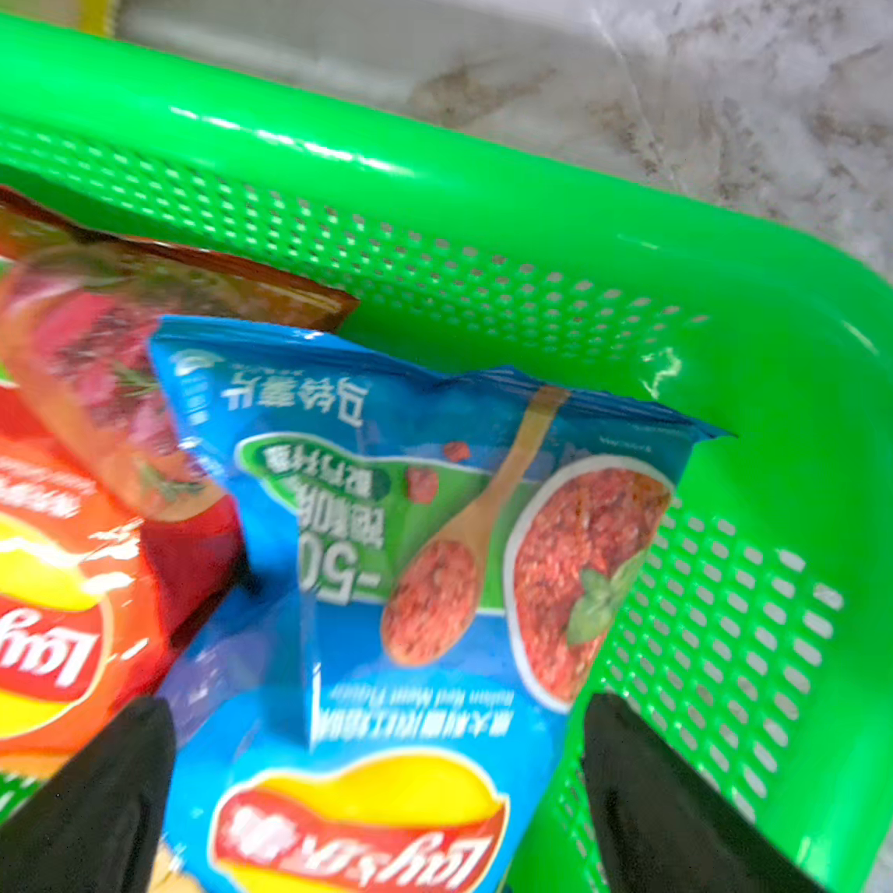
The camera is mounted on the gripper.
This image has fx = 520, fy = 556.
Hit the green basket located at <786, 641> from its right side, as seen in the image: would it move toward the picture's middle? Answer: Yes
Imagine wiping the image blank with a sideways stroke beginning at the right border. Does the green basket located at <786, 641> vanish ahead of the centre point? Answer: Yes
